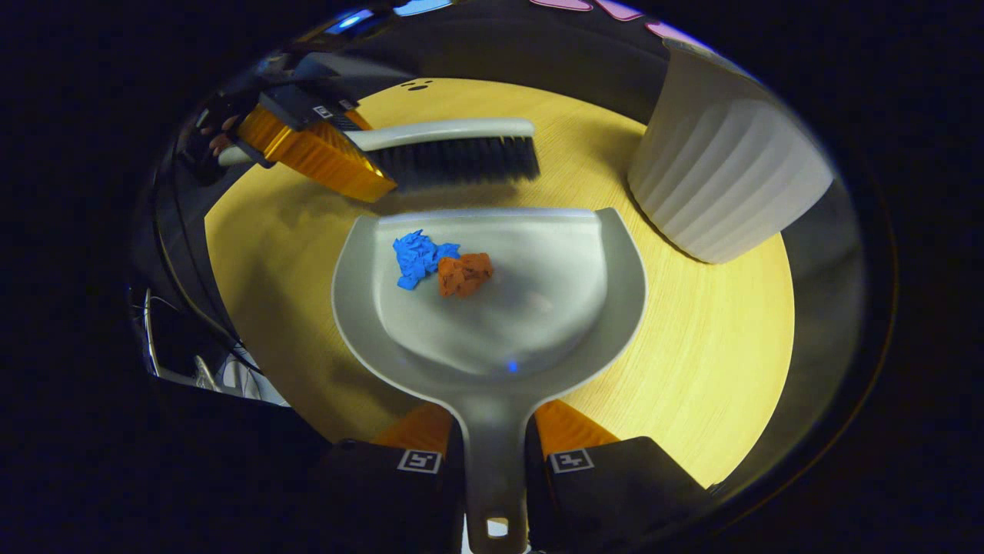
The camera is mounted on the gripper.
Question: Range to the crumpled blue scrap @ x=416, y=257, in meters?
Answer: 0.175 m

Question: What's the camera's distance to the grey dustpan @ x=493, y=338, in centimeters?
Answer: 15.7 cm

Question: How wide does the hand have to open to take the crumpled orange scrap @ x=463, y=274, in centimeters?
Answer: 3.8 cm

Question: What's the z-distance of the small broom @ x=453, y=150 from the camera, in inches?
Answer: 5.5 in

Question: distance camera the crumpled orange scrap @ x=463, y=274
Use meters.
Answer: 0.170 m

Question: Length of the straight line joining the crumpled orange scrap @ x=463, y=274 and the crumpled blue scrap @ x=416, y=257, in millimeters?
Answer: 40 mm

